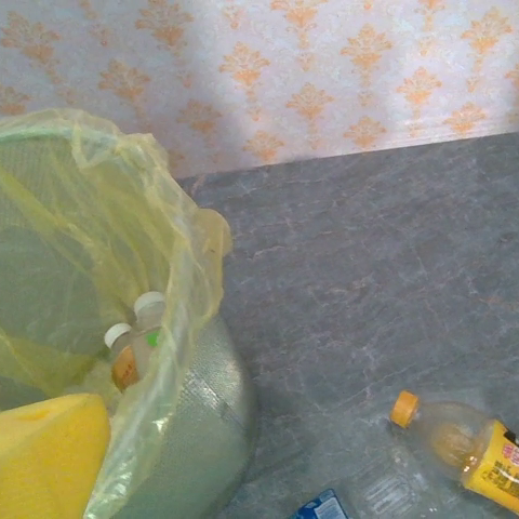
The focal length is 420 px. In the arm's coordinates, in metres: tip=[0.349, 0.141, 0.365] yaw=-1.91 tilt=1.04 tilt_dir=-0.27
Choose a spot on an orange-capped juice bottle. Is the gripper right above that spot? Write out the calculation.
Orange-capped juice bottle: at (471, 448)
Where the gripper would land: (359, 504)
Error right in the picture ≈ 0.097 m
Error up in the picture ≈ 0.037 m
Picture right, in the arm's axes = (cos(yaw), sin(yaw)) = (cos(-1.91), sin(-1.91)) = (-0.333, -0.943)
Picture up, in the arm's axes = (-sin(yaw), cos(yaw)) = (0.943, -0.333)
Move = error right × picture right + error up × picture up = 0.097 × (-0.333, -0.943) + 0.037 × (0.943, -0.333) = (0.003, -0.104) m
New position = tip + move = (0.349, 0.141) + (0.003, -0.104) = (0.352, 0.037) m
Length of the move = √(0.003² + (-0.104)²) = 0.104 m
Lined up (within 0.02 m)? 0.104 ≥ 0.02, so no
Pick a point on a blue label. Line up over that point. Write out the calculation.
Blue label: at (320, 503)
Where the gripper would land: (359, 504)
Error right in the picture ≈ -0.030 m
Error up in the picture ≈ -0.001 m
Picture right, in the arm's axes = (cos(yaw), sin(yaw)) = (cos(-1.91), sin(-1.91)) = (-0.333, -0.943)
Picture up, in the arm's axes = (-sin(yaw), cos(yaw)) = (0.943, -0.333)
Move = error right × picture right + error up × picture up = -0.030 × (-0.333, -0.943) + (-0.001) × (0.943, -0.333) = (0.009, 0.029) m
New position = tip + move = (0.349, 0.141) + (0.009, 0.029) = (0.358, 0.170) m
Length of the move = √(0.009² + 0.029²) = 0.030 m
Lined up already (within 0.02 m)? 0.030 ≥ 0.02, so no
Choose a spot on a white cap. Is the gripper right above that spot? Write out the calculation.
White cap: at (121, 329)
Where the gripper would land: (359, 504)
Error right in the picture ≈ -0.239 m
Error up in the picture ≈ 0.158 m
Picture right, in the arm's axes = (cos(yaw), sin(yaw)) = (cos(-1.91), sin(-1.91)) = (-0.333, -0.943)
Picture up, in the arm's axes = (-sin(yaw), cos(yaw)) = (0.943, -0.333)
Move = error right × picture right + error up × picture up = -0.239 × (-0.333, -0.943) + 0.158 × (0.943, -0.333) = (0.229, 0.173) m
New position = tip + move = (0.349, 0.141) + (0.229, 0.173) = (0.578, 0.314) m
Length of the move = √(0.229² + 0.173²) = 0.287 m
Lined up (within 0.02 m)? 0.287 ≥ 0.02, so no
